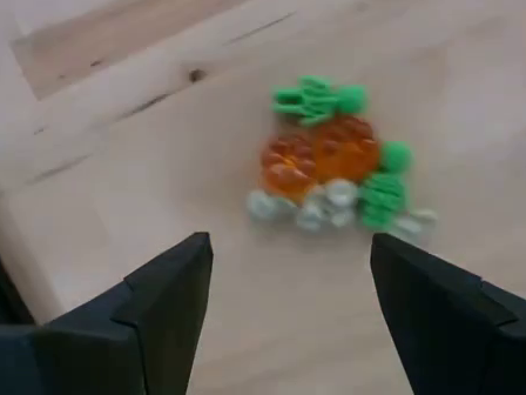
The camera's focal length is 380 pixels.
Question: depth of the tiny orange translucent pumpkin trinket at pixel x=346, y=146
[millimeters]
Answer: 148 mm.

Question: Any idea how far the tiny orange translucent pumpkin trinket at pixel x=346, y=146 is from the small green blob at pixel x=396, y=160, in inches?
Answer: Roughly 0.8 in.

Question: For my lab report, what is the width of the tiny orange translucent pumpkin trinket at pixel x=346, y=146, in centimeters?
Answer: About 2.5 cm across.

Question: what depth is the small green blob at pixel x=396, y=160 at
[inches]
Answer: It's about 5.9 in away.

